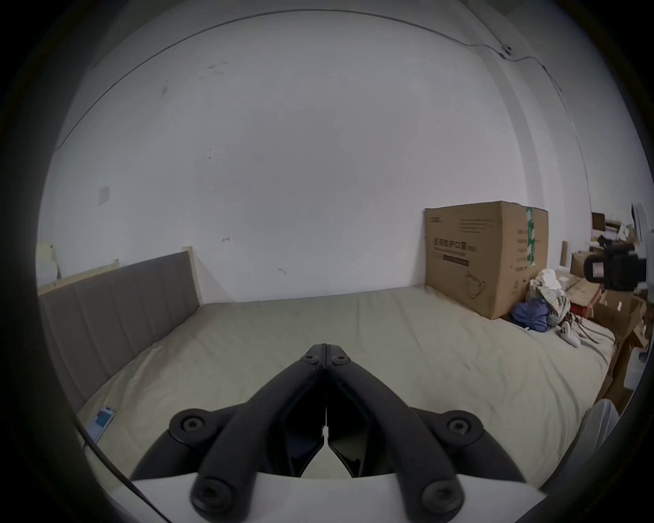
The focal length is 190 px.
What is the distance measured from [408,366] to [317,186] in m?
0.988

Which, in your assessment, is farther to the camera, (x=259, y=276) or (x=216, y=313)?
(x=259, y=276)

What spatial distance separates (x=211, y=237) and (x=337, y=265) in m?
0.799

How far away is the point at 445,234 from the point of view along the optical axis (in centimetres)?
94.4

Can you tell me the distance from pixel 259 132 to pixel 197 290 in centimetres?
107.1

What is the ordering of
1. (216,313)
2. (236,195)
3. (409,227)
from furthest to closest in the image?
(409,227) → (236,195) → (216,313)

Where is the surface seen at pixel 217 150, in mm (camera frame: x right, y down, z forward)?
(-694, -705, 958)

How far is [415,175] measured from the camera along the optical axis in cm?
108.7

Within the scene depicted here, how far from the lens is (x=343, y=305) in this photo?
0.970 m

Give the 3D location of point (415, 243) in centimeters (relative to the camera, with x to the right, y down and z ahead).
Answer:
(56.8, -12.3, 116.8)

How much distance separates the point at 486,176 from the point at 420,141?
681 millimetres

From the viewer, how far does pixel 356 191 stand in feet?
3.549

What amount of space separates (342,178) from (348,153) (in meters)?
0.171

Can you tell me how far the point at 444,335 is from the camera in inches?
22.96

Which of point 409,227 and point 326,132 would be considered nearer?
point 326,132

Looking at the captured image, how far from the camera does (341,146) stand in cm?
102.4

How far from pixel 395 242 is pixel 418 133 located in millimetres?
785

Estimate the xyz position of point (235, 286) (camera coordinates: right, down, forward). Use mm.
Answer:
(-573, 154, 1117)

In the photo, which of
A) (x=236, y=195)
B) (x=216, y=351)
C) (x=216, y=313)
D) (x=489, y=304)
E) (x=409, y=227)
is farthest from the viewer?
(x=409, y=227)

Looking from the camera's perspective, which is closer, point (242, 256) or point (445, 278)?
point (445, 278)

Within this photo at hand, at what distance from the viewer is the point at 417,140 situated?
1042 millimetres

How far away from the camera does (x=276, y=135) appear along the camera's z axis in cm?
98.0

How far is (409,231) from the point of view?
1.150 m
